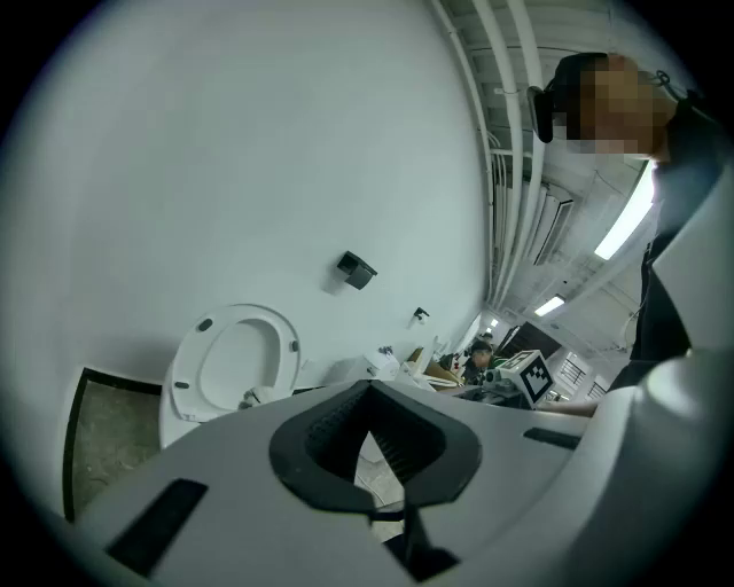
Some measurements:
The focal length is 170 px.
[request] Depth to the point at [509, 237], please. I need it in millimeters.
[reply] 1738 millimeters
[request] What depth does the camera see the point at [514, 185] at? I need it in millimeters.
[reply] 1165 millimeters
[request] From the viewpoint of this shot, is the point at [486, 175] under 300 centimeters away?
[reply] Yep
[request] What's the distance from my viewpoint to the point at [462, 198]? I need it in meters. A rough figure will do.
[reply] 1.28 meters
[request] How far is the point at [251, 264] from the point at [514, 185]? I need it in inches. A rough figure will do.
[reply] 83 inches
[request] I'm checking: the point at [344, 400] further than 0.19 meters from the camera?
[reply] Nope
